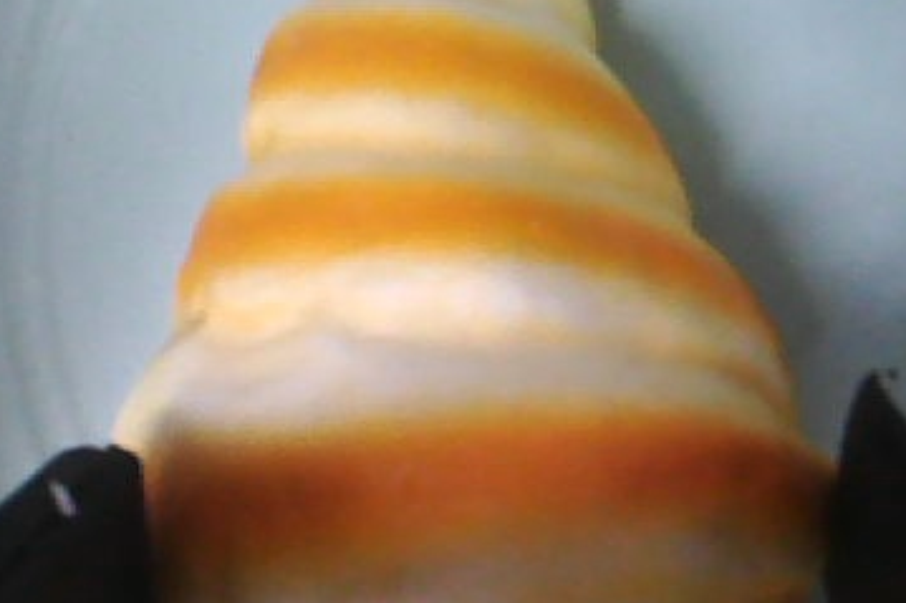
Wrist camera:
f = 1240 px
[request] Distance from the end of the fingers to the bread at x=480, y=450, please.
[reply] 0.012 meters.
